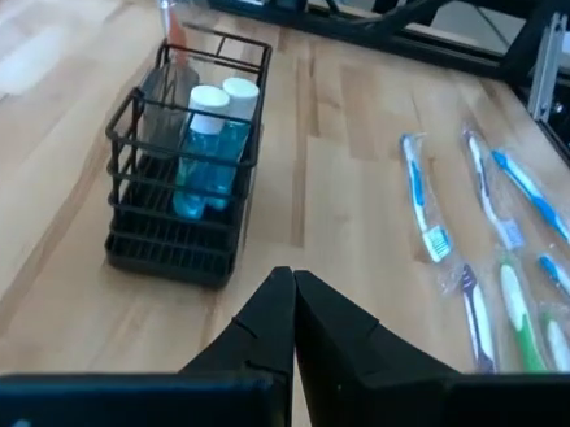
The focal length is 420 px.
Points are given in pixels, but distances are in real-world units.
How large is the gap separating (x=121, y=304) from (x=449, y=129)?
0.439 meters

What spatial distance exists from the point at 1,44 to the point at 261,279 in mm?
376

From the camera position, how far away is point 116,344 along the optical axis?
0.229m

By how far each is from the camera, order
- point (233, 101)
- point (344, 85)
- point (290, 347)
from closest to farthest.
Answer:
1. point (290, 347)
2. point (233, 101)
3. point (344, 85)

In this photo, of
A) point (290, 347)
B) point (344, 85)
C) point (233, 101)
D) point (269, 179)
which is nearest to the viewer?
point (290, 347)

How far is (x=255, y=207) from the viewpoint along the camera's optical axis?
1.119ft

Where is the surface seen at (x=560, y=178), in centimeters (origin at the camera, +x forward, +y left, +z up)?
(49.7, -31.1, 4.0)

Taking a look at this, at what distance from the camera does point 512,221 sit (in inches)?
16.17

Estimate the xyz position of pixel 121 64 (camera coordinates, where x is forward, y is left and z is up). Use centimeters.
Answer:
(44.4, 17.8, 16.2)

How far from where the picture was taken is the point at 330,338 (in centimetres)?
7.0

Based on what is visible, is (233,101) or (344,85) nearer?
(233,101)

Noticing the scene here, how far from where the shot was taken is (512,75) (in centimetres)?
67.2

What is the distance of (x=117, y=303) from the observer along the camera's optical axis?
247 mm

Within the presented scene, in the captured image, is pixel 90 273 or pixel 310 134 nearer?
pixel 90 273

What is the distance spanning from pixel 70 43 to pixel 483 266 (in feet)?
1.548

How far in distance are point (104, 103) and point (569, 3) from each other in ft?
2.041

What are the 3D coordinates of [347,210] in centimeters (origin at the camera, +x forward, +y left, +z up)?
(36.6, -5.3, 0.2)

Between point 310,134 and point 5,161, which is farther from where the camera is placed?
point 310,134

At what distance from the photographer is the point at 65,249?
0.261m

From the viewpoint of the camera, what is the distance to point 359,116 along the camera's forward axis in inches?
19.47

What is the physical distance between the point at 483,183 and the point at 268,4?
39.5 centimetres

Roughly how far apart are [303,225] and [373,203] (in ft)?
0.259

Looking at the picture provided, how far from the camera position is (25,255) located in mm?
251
